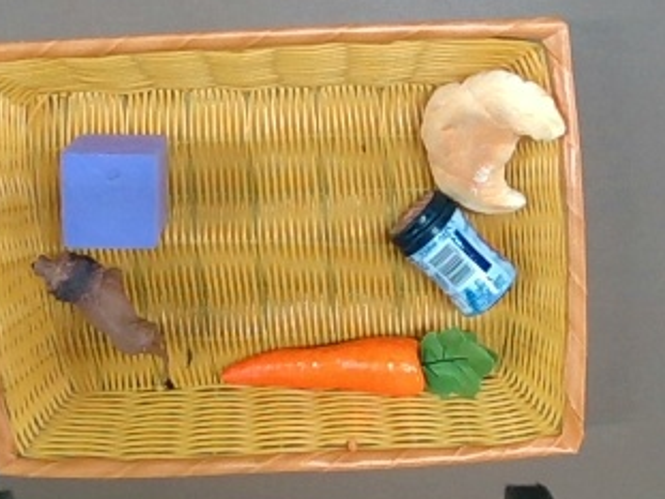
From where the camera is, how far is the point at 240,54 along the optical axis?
1.660 feet

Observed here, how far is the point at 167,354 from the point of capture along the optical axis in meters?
0.598

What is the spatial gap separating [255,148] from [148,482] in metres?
0.263

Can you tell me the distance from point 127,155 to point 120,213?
0.120 ft

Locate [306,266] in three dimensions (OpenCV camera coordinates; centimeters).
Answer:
(-1.8, 1.1, 58.9)

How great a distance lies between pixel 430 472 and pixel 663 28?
35.7 centimetres

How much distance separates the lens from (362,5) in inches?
21.83

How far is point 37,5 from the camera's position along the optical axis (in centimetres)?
55.2

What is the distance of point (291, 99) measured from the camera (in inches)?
22.10

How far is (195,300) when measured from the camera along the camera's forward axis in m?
0.593

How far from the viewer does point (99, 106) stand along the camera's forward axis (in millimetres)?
556

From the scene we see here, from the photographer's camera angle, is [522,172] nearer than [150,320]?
Yes

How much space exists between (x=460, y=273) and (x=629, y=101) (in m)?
0.175

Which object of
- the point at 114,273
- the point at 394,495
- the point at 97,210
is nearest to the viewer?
the point at 97,210

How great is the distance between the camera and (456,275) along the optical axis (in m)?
0.534

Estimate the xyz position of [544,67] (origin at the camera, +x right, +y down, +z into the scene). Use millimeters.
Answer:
(131, -113, 509)

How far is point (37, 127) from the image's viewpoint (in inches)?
21.94

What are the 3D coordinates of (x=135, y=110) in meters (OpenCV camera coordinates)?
(-0.134, -0.095, 0.559)

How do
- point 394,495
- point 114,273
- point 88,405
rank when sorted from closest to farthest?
point 114,273 < point 88,405 < point 394,495

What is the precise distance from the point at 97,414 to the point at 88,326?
6.1 centimetres

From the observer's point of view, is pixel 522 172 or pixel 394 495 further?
pixel 394 495

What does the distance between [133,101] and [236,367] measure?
19.9 centimetres
